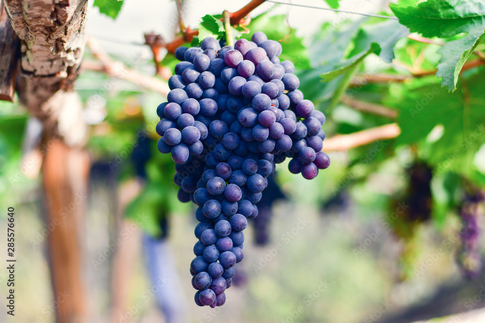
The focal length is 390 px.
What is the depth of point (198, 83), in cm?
32.0
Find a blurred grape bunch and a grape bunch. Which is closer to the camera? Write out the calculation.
Blurred grape bunch: at (412, 212), depth ≈ 74.5 cm
Grape bunch: at (234, 144), depth ≈ 31.1 cm
Comparison: 31.1 < 74.5
Closer to the camera: grape bunch
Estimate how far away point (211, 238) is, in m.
0.303
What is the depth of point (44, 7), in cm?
28.9
